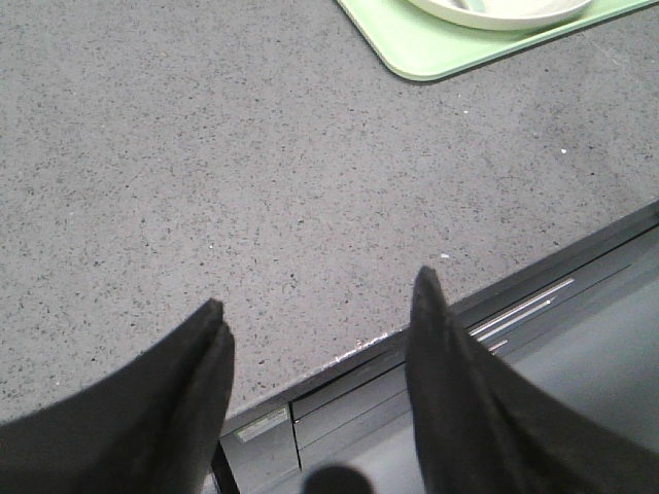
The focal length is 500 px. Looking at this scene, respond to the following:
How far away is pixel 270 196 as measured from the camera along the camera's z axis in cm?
36.5

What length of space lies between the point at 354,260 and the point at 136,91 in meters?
0.231

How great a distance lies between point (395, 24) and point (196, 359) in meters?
0.427

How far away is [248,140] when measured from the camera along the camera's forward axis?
0.390m

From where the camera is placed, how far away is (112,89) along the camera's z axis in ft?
1.357

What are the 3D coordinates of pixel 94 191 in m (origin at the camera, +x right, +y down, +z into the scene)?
(-0.168, -0.023, 0.362)

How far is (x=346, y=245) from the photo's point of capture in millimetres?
346

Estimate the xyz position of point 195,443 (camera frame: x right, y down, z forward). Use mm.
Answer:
(-25, 41, 94)

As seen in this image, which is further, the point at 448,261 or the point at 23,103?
the point at 23,103

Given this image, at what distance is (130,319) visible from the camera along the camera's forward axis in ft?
1.031

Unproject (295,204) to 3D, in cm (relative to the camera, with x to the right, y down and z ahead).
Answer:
(-2.5, -1.4, 36.2)

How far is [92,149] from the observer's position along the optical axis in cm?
38.2

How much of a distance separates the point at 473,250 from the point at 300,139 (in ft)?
0.507

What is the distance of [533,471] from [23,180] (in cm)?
39.2

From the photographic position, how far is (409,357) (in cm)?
12.1

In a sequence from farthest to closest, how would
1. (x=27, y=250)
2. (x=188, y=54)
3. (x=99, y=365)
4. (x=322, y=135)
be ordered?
(x=188, y=54) > (x=322, y=135) > (x=27, y=250) > (x=99, y=365)

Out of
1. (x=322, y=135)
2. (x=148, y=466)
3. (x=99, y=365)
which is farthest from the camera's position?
(x=322, y=135)

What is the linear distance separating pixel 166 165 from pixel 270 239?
101mm

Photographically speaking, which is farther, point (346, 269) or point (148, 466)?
point (346, 269)

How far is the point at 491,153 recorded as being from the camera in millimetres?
389

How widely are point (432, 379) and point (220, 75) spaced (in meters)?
0.375

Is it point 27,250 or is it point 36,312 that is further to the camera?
point 27,250

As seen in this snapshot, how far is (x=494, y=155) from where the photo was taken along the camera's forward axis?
389 mm
